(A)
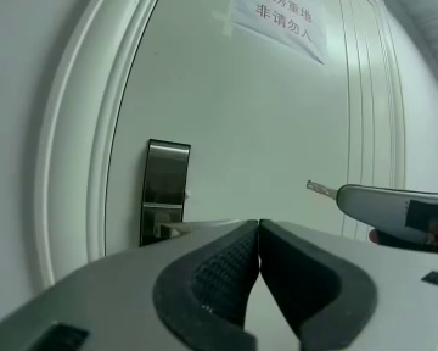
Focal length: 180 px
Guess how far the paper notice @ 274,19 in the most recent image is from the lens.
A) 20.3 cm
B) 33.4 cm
B
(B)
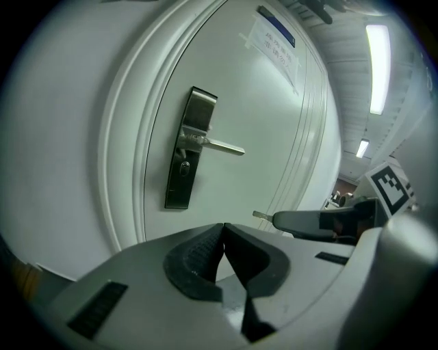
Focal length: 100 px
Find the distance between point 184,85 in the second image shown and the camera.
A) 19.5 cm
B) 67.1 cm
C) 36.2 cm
A
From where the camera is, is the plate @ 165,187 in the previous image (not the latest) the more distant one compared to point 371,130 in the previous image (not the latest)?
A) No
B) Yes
A
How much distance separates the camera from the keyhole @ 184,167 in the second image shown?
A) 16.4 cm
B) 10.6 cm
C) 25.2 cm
C
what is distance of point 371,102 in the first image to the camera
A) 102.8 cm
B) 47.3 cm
B
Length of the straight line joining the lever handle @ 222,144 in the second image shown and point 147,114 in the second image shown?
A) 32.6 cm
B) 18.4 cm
B
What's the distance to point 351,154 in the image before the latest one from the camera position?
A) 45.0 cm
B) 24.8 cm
A
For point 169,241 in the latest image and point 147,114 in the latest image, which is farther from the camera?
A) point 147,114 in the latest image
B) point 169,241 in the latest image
A
